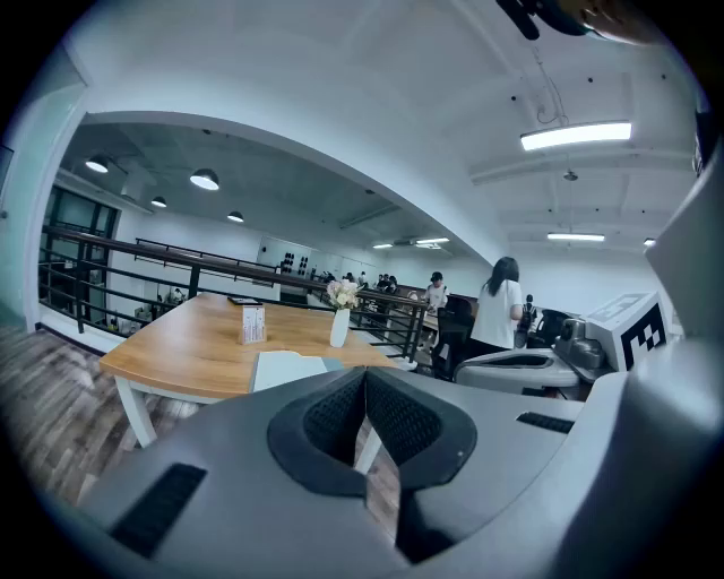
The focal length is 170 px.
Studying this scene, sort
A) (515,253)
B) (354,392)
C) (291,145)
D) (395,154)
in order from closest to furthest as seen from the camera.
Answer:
(354,392) → (291,145) → (395,154) → (515,253)

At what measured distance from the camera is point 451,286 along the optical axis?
509.8 centimetres

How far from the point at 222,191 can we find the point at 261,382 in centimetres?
618.4

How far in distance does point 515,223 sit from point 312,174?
16.867 feet

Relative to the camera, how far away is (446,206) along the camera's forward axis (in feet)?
7.70

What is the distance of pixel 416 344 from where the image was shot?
2428 mm

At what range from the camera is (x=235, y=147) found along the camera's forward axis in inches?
93.02

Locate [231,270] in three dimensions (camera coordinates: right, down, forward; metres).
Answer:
(-1.021, -0.124, 1.129)

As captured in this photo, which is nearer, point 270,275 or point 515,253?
point 270,275

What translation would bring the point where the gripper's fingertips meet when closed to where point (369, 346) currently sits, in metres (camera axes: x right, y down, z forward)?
(0.023, 0.269, 0.783)

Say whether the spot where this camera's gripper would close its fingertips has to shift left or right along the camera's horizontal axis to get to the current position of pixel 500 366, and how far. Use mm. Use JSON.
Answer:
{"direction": "right", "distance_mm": 114}

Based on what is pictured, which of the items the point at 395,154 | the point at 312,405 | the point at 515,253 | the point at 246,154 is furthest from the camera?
the point at 515,253

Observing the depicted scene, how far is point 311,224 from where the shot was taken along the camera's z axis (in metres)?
5.53

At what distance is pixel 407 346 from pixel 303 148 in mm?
2827

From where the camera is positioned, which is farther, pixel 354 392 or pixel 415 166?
pixel 415 166

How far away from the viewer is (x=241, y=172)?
3.19 m

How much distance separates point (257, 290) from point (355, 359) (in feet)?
19.39

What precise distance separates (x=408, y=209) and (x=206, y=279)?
631.7cm

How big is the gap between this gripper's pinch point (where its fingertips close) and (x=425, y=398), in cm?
4.9

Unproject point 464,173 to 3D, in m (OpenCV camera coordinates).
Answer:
(1.872, -2.111, 2.570)

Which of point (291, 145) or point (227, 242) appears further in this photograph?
point (227, 242)

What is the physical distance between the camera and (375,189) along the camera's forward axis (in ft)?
5.95

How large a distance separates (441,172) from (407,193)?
1.02m

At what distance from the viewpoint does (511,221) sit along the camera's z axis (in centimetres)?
336.9

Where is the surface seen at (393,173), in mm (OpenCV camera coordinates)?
(342, -1319, 1763)

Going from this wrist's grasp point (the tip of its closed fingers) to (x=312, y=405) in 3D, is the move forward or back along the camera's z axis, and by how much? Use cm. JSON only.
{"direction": "back", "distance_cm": 4.7}

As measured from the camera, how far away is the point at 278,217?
16.426ft
